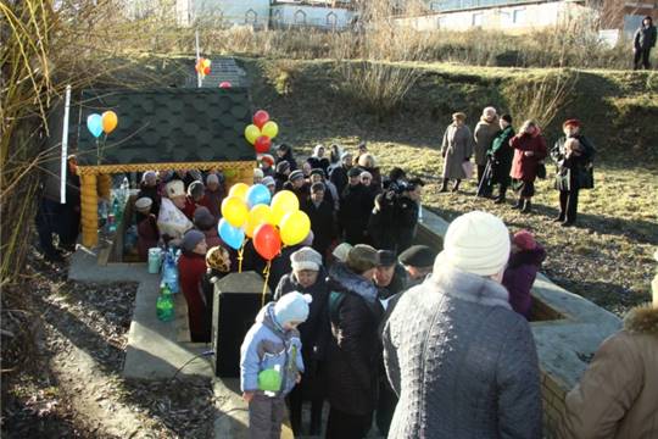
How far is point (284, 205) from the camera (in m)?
5.426
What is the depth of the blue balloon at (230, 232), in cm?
597.3
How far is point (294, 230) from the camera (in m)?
5.326
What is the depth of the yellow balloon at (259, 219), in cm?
548.8
